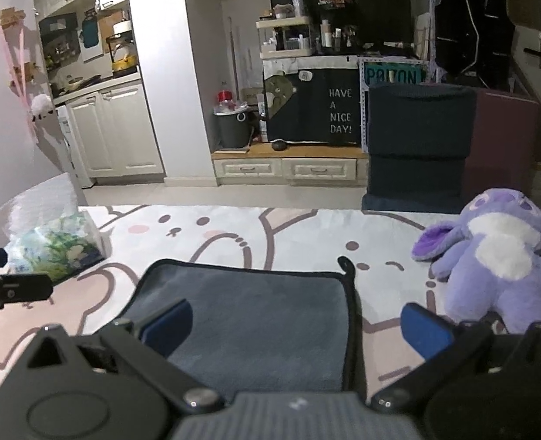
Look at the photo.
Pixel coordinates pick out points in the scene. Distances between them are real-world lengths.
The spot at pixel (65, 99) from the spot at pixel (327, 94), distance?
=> Measured point to point, the spot at pixel (65, 99) and the spot at pixel (327, 94) are 2.21 m apart.
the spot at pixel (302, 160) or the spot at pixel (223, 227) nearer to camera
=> Measured from the camera, the closer of the spot at pixel (302, 160) and the spot at pixel (223, 227) is the spot at pixel (223, 227).
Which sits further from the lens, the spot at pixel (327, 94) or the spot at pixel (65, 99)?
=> Of the spot at pixel (65, 99) and the spot at pixel (327, 94), the one sitting further away is the spot at pixel (65, 99).
